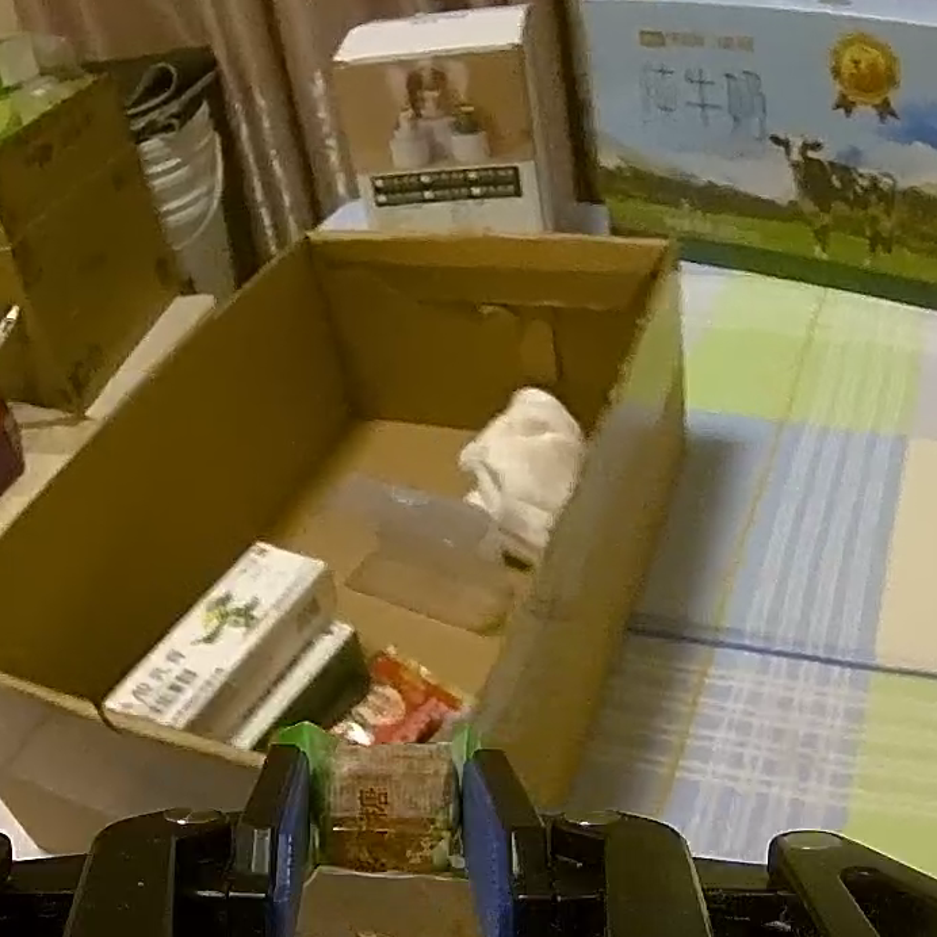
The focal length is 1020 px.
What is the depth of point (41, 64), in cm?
141.6
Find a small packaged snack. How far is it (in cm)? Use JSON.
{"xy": [389, 794], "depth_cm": 12.8}
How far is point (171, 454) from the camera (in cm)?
47.7
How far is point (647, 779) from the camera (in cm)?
39.5
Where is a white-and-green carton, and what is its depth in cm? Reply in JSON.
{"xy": [226, 638], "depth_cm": 41.7}
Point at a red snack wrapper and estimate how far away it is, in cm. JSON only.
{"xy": [402, 695], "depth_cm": 43.3}
